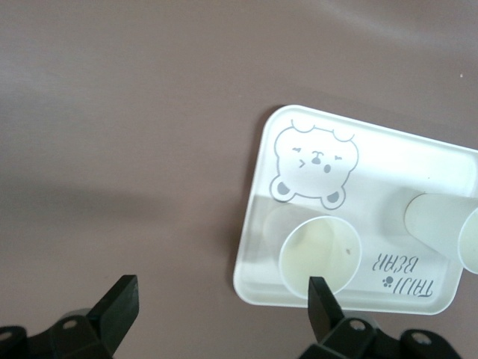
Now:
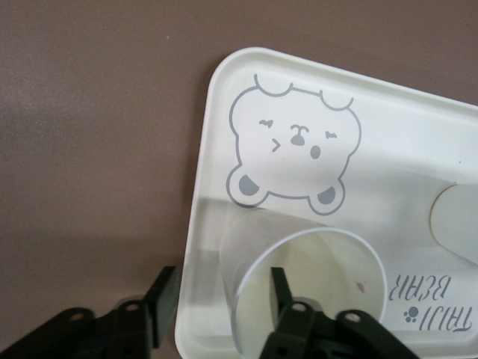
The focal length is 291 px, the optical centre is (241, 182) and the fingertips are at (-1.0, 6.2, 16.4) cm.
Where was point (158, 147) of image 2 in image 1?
[230, 163]
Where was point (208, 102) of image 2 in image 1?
[263, 137]
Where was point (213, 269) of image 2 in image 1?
[258, 240]
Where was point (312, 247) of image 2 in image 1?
[321, 229]
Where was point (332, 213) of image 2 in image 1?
[336, 209]
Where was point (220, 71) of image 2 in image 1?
[271, 119]
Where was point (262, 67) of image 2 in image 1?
[296, 115]
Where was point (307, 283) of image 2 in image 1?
[317, 252]
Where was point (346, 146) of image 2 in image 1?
[348, 165]
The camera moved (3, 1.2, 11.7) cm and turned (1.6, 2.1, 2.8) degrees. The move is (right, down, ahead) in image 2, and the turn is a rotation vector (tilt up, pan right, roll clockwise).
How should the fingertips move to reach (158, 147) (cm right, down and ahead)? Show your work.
Same point in image 1: (230, 163)
Lens distortion: small
Without the rotation = (230, 163) rotated by (-1.6, -2.1, -2.8) degrees = (219, 172)
Disparity in x = 219 - 158 = 61 px
Pixels from centre = 219 - 241 = -22 px
Depth = (focal length * move right - pixels from centre * move ahead) / disparity = (291 * 3 - (-22) * 11.7) / 61 = (873 - (-257.4)) / 61 = 1130.4 / 61 = 18.5 cm
Right of the camera = (x - centre x) * depth / focal length = (158 - 241) * 18.5 / 291 = -5.3 cm
Down from the camera = (y - centre y) * depth / focal length = (147 - 182) * 18.5 / 291 = -2.2 cm
From the fingertips = (right, down, depth) - fingertips = (-5.3, -2.2, 18.5) - (-1.0, 6.2, 16.4) = (-4.3, -8.4, 2.1) cm
Between the fingers? no
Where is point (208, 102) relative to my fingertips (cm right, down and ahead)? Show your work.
Same point in image 1: (263, 137)
Lens distortion: small
Without the rotation = (263, 137) rotated by (-1.6, -2.1, -2.8) degrees = (250, 145)
Disparity in y = 145 - 102 = 43 px
Pixels from centre = 145 - 182 = -37 px
Depth = (focal length * move down - pixels from centre * move ahead) / disparity = (291 * 1.2 - (-37) * 11.7) / 43 = (349.2 - (-432.9)) / 43 = 782.1 / 43 = 18.2 cm
Right of the camera = (x - centre x) * depth / focal length = (208 - 241) * 18.2 / 291 = -2.1 cm
Down from the camera = (y - centre y) * depth / focal length = (102 - 182) * 18.2 / 291 = -5.0 cm
From the fingertips = (right, down, depth) - fingertips = (-2.1, -5.0, 18.2) - (-1.0, 6.2, 16.4) = (-1.1, -11.2, 1.8) cm
Between the fingers? no
